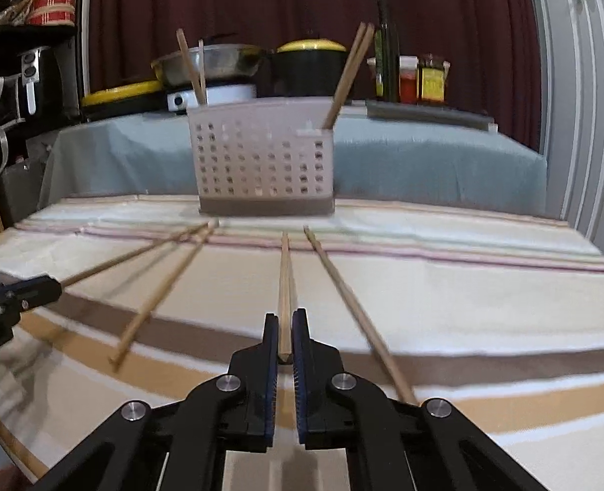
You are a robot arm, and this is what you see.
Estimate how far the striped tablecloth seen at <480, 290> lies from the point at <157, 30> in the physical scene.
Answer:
1411 millimetres
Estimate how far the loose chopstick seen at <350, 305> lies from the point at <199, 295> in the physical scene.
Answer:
121 millimetres
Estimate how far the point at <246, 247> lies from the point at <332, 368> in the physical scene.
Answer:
239 millimetres
